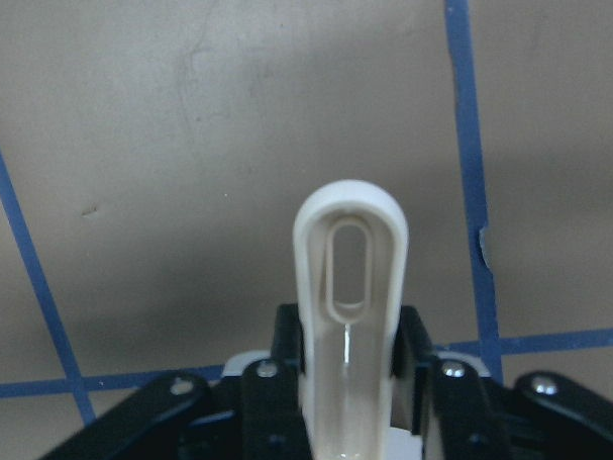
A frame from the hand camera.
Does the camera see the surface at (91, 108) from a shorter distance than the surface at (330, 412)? No.
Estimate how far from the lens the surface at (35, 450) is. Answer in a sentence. The surface at (35, 450) sits about 31 centimeters away.
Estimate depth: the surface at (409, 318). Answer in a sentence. The surface at (409, 318) sits about 14 centimeters away.
